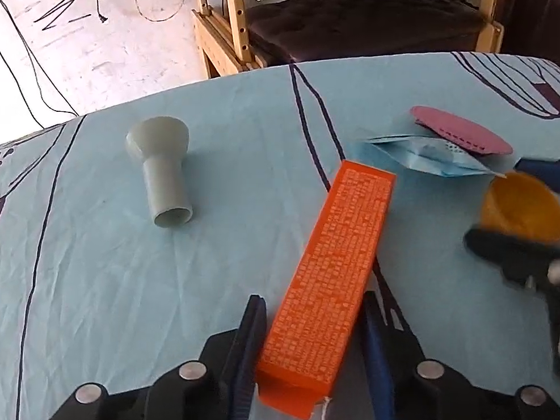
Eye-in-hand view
Now find how far the orange box at (307, 341) is from the pink disc at (467, 134). Report lengths in metres. A rough figure will do.
Answer: about 0.14 m
Identify whichever of the orange box at (307, 341) and the pink disc lies farther from the camera.
Answer: the pink disc
How wide should I open the fingers to get around the orange box at (307, 341) (metres)? A rough figure will do.
Answer: about 0.02 m
